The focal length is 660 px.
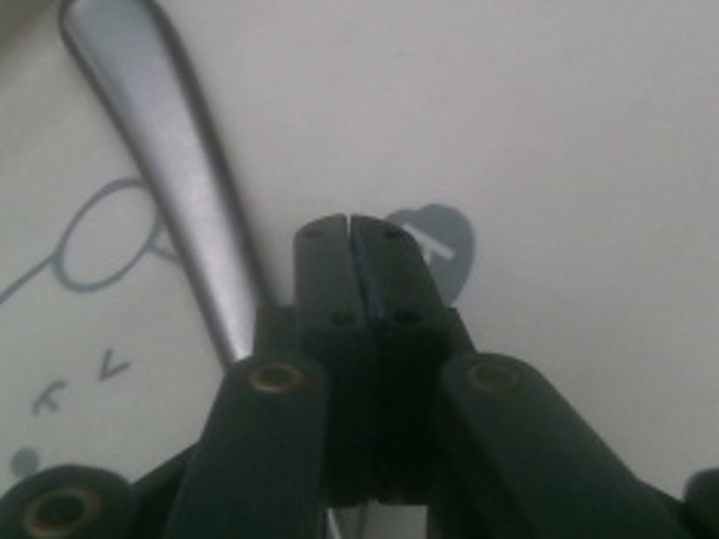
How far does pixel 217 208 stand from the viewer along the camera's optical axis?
11.1 cm

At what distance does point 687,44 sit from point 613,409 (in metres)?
0.07

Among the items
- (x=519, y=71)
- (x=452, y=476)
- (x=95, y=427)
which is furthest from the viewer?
(x=519, y=71)

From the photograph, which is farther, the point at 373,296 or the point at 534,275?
the point at 534,275

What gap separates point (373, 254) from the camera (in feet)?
0.29

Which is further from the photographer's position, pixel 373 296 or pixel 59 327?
pixel 59 327

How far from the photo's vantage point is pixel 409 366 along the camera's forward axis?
0.08 m

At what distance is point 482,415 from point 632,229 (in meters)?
0.07

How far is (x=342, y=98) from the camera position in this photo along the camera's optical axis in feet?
0.40

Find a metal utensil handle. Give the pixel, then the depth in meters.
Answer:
(162, 141), 0.111 meters

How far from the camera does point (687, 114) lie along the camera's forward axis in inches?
5.21

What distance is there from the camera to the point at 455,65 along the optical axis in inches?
4.95

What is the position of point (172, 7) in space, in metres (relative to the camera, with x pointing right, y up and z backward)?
(-0.035, 0.049, -0.118)

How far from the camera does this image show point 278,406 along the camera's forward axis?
0.215 ft

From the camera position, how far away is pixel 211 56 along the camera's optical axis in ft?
0.39

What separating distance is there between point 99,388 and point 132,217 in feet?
0.10

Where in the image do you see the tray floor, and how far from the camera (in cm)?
[629,95], 13.1 cm

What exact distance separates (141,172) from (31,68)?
28 millimetres

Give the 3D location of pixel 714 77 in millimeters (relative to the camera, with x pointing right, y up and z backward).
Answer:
(68, 38, -135)
